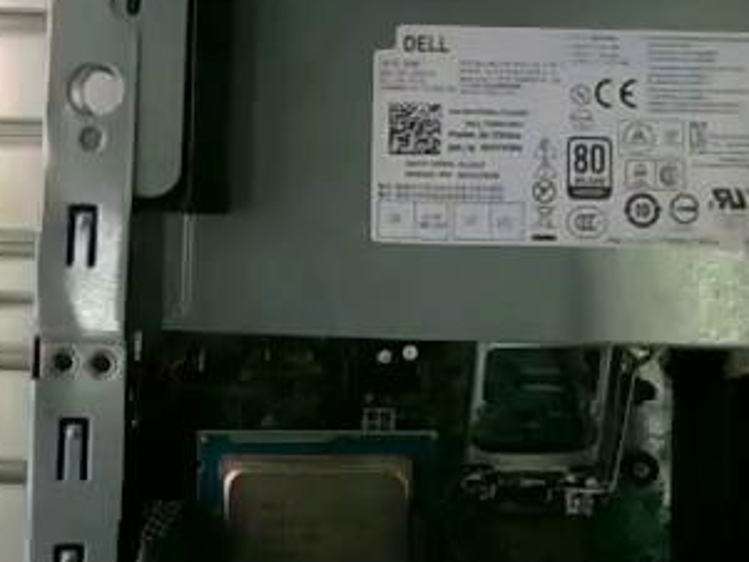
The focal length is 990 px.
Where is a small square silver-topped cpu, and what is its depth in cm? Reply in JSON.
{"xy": [314, 520], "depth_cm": 15.2}
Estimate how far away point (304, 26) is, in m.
0.193
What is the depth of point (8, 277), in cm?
35.1
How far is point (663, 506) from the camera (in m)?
0.325
